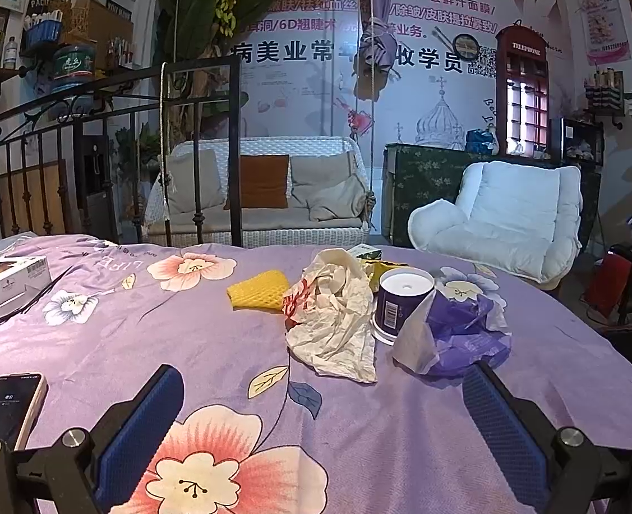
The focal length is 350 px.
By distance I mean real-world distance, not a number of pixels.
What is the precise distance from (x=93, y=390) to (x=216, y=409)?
13.3 centimetres

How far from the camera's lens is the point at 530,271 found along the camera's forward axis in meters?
1.16

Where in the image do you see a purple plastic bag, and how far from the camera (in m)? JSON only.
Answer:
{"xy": [461, 333], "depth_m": 0.350}

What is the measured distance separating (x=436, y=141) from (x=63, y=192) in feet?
8.63

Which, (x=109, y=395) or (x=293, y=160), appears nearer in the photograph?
(x=109, y=395)

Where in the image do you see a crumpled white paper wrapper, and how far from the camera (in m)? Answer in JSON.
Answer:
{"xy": [338, 316], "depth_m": 0.364}

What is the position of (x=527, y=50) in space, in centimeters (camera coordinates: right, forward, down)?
(184.7, 220.3, -183.6)

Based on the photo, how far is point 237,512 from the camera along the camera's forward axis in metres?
0.17

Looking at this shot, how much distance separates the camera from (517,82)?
92.69 inches

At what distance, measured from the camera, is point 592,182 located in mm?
2230

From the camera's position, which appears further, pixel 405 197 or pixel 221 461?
pixel 405 197

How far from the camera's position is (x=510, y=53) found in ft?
7.41

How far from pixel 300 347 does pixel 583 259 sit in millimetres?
2901

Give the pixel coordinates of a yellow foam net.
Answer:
(259, 289)

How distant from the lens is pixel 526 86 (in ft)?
7.73

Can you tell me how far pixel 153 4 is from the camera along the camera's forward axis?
6.752 feet

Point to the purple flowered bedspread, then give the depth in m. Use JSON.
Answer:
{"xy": [349, 479], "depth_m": 0.200}

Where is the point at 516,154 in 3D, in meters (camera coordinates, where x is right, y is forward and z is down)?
(1.717, 2.519, -0.901)

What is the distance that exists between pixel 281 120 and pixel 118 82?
184.6 centimetres

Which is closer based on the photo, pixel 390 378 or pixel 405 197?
pixel 390 378

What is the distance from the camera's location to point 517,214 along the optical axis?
68.53 inches
